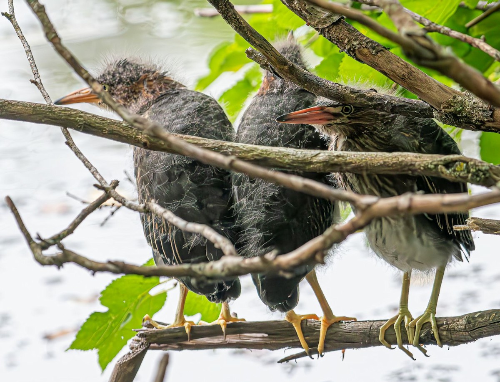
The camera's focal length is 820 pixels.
What is the length of the green heron chick located at (277, 202) at its widest or tallest, whichever is longer, in centimetres? Just the number.
Answer: 22.0
Find the true width of the green heron chick located at (277, 202). Answer in centimetres. Just the number.
Answer: 6.8
